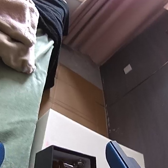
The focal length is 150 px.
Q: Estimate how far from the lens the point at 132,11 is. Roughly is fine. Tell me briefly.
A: That's 1.4 m.
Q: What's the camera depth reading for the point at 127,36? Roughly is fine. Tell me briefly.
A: Close to 1.6 m.
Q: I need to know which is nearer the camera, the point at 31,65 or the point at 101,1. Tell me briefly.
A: The closer one is the point at 31,65.
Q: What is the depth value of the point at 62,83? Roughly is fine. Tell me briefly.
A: 1.2 m from the camera.
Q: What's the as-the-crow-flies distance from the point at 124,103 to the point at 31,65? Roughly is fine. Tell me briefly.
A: It's about 1.0 m.
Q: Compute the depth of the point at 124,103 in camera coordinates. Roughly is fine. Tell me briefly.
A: 1.3 m from the camera.
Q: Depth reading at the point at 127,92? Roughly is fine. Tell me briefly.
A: Close to 1.3 m.
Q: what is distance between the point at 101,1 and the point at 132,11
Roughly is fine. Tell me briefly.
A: approx 0.4 m
